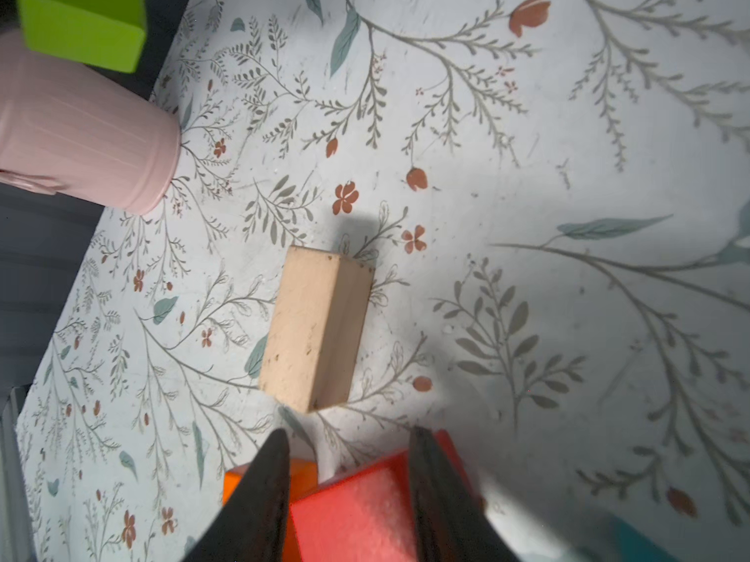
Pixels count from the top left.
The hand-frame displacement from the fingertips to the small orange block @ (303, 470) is 23 mm left, 58 mm down and 32 mm forward.
